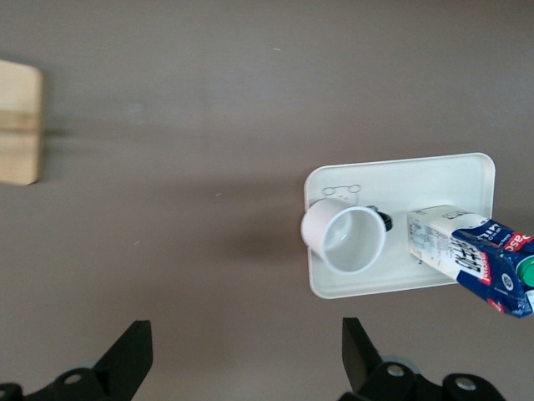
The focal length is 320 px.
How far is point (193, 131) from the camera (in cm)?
46.8
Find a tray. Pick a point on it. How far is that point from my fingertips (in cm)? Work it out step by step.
Where the fingertips would meet: pixel (249, 326), depth: about 16.4 cm
Tray: pixel (399, 187), depth: about 51.2 cm
Ahead = object depth - fingertip depth = 51.2 - 16.4 = 34.8 cm
Right of the fingertips: about 21.6 cm
Down from the fingertips: about -8.9 cm
Total distance = sqrt(ahead^2 + right^2 + down^2) = sqrt(34.8^2 + 21.6^2 + (-8.9)^2) = 41.9 cm
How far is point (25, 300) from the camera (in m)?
0.500
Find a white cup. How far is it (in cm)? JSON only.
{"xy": [345, 234], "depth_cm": 52.3}
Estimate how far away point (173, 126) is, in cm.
46.4
